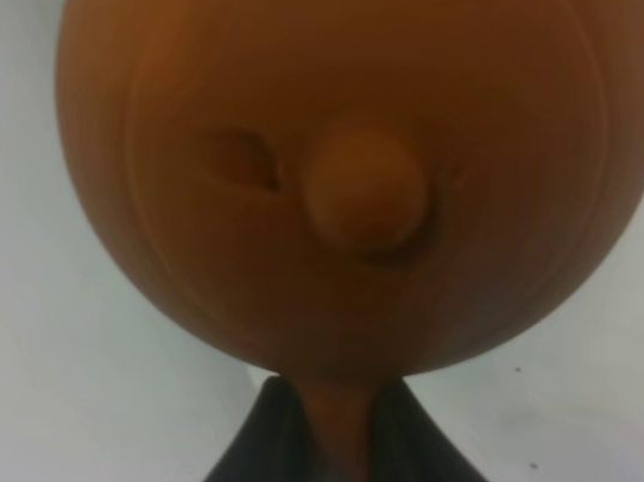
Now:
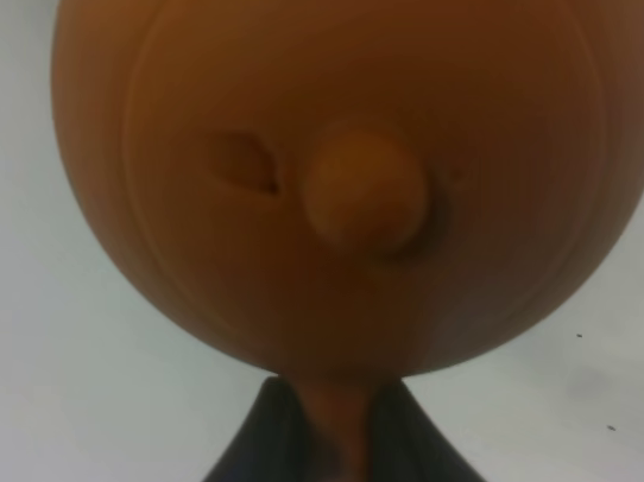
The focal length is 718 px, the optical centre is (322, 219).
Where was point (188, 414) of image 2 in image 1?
[99, 406]
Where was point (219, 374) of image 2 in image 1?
[138, 367]
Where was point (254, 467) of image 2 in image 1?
on the gripper
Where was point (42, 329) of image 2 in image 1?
out of view
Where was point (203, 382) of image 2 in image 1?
[121, 374]
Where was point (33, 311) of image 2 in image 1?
out of view
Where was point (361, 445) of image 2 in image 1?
moved
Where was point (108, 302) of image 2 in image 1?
[32, 277]
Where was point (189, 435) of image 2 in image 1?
[97, 428]
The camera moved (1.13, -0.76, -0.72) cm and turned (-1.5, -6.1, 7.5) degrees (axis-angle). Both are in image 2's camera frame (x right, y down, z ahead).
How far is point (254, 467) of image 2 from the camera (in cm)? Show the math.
Match in image 1: it moves with the camera, so can't triangulate
Estimated depth ≈ 9.0 cm
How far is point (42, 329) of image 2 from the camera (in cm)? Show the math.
Match in image 1: out of view, so can't triangulate
Estimated depth ≈ 33.3 cm
